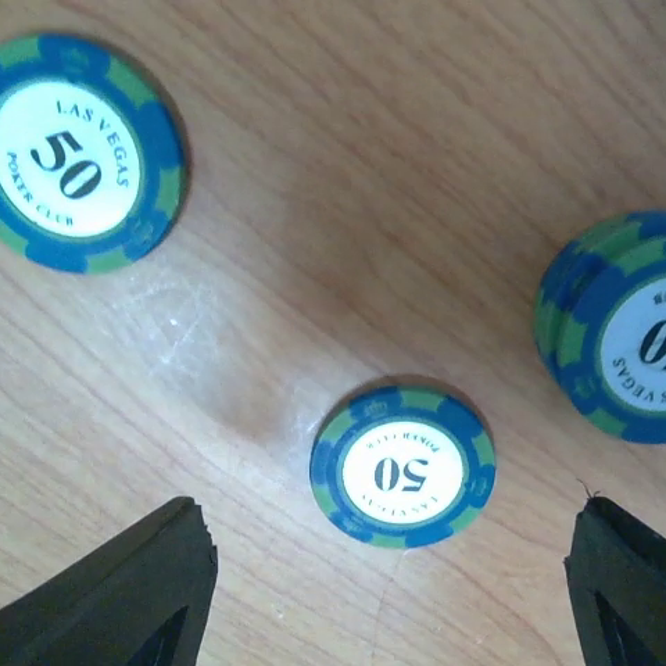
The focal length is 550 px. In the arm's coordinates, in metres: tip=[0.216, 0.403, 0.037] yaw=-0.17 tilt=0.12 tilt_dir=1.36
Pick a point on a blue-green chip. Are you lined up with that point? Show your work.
Blue-green chip: at (403, 465)
Going straight down, the gripper lands at: (390, 461)
Offset right in the picture: about 0.003 m
Offset up in the picture: about 0.000 m
Picture right, in the arm's axes = (cos(yaw), sin(yaw)) = (cos(-0.17), sin(-0.17)) = (0.986, -0.169)
Picture up, in the arm's axes = (-sin(yaw), cos(yaw)) = (0.169, 0.986)
Move = offset right * picture right + offset up * picture up = 0.003 * (0.986, -0.169) + 0.000 * (0.169, 0.986) = (0.003, -0.001) m
Goal = tip + move = (0.216, 0.403) + (0.003, -0.001) = (0.219, 0.402) m
Distance to move = sqrt(0.003^2 + (-0.001)^2) = 0.003 m
Lined up (within 0.02 m)? 0.003 < 0.02, so yes
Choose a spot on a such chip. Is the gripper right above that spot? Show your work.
Such chip: at (67, 149)
Going straight down, the gripper lands at: (390, 461)
Offset right in the picture: about -0.055 m
Offset up in the picture: about 0.063 m
Picture right, in the arm's axes = (cos(yaw), sin(yaw)) = (cos(-0.17), sin(-0.17)) = (0.986, -0.169)
Picture up, in the arm's axes = (-sin(yaw), cos(yaw)) = (0.169, 0.986)
Move = offset right * picture right + offset up * picture up = -0.055 * (0.986, -0.169) + 0.063 * (0.169, 0.986) = (-0.044, 0.071) m
Goal = tip + move = (0.216, 0.403) + (-0.044, 0.071) = (0.172, 0.474) m
Distance to move = sqrt((-0.044)^2 + 0.071^2) = 0.084 m
Lined up (within 0.02 m)? 0.084 >= 0.02, so no
